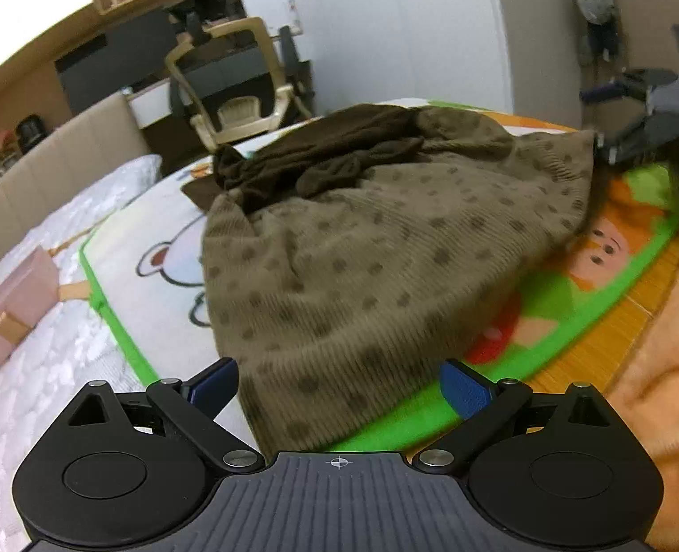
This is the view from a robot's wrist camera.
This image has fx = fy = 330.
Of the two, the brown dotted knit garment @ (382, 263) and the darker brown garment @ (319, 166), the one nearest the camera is the brown dotted knit garment.
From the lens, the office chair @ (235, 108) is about 122.4 cm away.
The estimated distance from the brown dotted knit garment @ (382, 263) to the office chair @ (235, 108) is 132.1 cm.
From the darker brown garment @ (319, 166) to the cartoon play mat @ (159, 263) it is 20.6 cm.
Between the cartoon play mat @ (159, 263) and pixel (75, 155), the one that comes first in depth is the cartoon play mat @ (159, 263).
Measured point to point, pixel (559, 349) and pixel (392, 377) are 9.2 cm apart.
